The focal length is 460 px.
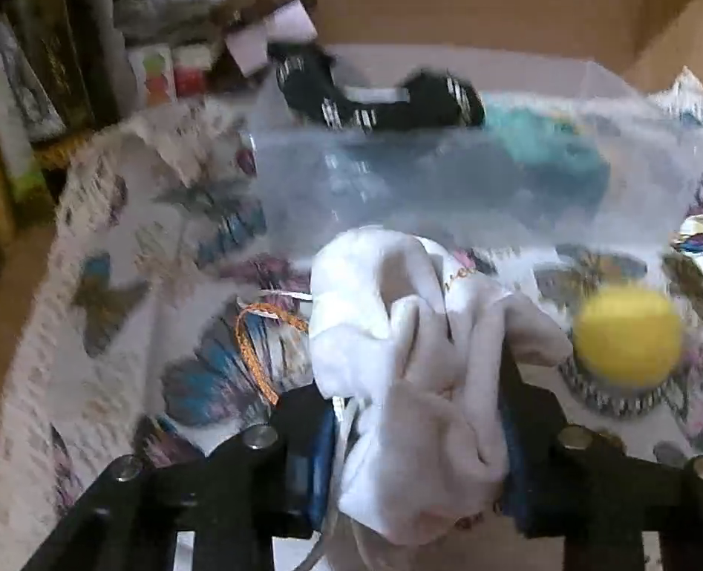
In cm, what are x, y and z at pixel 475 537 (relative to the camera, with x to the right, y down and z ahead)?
(3.7, 8.3, 12.8)

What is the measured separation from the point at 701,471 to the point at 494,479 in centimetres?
4.0

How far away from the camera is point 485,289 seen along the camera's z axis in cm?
11.2

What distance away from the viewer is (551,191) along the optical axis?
219 mm

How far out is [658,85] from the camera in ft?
1.446

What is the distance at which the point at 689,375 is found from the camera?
0.170 meters

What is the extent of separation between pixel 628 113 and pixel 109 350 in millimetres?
354

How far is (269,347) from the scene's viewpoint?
0.195 meters

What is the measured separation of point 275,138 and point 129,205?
5.31 inches

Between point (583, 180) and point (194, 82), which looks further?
point (194, 82)

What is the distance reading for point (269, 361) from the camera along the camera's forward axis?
19.0 cm

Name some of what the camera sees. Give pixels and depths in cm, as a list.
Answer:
- white cloth pouch [427,344]: 9.7 cm
- butterfly tablecloth [122,292]: 21.6 cm

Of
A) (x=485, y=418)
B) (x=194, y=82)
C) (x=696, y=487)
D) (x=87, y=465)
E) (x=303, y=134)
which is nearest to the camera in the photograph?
(x=696, y=487)

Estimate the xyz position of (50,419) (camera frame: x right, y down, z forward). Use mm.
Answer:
(-129, 59, 157)

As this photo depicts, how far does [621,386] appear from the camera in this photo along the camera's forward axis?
0.170m

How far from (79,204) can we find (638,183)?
342 millimetres

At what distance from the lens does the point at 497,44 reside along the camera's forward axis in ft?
1.453

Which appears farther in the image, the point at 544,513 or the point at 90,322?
the point at 90,322
